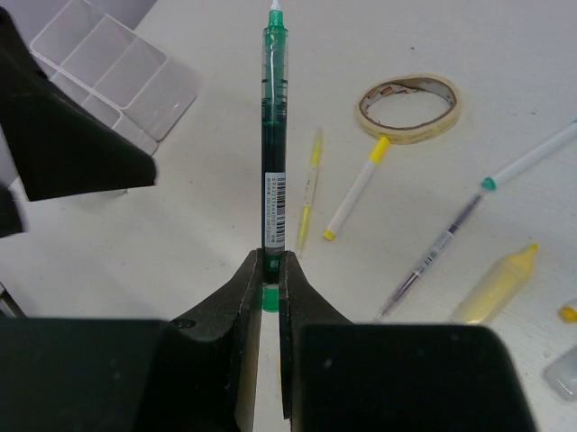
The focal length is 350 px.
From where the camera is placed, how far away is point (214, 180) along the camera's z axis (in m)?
0.44

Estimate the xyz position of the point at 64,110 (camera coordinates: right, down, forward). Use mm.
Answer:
(-111, -55, 172)

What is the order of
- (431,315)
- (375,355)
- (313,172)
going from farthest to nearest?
(313,172), (431,315), (375,355)

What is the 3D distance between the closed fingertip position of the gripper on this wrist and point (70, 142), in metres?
0.12

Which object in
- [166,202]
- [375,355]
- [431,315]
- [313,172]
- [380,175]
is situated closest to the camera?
[375,355]

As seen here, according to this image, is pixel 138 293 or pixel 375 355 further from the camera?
pixel 138 293

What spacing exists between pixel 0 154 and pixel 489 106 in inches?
28.29

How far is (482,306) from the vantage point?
0.907ft

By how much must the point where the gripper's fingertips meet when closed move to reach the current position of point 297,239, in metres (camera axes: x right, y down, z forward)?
(0.015, 0.003, 0.217)

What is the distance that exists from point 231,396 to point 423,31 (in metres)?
0.46

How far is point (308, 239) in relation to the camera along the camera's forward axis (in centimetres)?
36.3

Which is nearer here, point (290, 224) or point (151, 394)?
point (151, 394)

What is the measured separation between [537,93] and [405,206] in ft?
0.55

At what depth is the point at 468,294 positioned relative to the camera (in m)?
0.29

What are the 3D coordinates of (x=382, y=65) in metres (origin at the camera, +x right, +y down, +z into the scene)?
(0.110, -0.184, 0.412)

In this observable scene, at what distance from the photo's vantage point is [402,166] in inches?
14.05

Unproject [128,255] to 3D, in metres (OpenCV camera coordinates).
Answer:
(-0.201, 0.043, 0.442)

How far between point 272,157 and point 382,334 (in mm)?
107

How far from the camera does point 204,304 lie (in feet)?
0.29

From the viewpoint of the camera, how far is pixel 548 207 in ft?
0.97

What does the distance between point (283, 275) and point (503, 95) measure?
0.34 metres

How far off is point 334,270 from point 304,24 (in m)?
0.35

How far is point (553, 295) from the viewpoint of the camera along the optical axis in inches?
10.72

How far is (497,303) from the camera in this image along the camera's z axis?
0.27 m

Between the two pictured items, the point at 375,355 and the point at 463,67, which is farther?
the point at 463,67

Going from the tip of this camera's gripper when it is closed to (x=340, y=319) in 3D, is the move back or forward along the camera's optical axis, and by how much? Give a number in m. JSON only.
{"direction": "back", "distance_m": 0.070}

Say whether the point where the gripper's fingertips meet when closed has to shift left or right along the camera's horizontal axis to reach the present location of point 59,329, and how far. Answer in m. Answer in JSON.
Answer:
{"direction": "left", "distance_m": 0.016}
